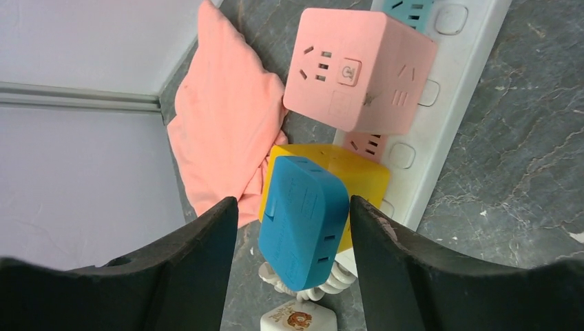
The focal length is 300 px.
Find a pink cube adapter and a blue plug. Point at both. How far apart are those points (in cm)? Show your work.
Pink cube adapter: at (363, 56), depth ≈ 14.4 cm
Blue plug: at (307, 203), depth ≈ 14.5 cm
Gap in the image plane ≈ 7.6 cm
Depth gap = 14.5 − 14.4 = 0.1 cm
Distance = √(gap in the image plane² + depth gap²) = √(7.6² + 0.1²) = 7.6 cm
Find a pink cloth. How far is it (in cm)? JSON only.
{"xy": [226, 132], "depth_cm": 36.4}
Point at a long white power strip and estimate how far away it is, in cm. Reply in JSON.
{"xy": [465, 21], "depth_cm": 16.3}
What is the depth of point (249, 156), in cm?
33.5
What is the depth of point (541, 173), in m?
0.17
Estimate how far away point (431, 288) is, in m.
0.06
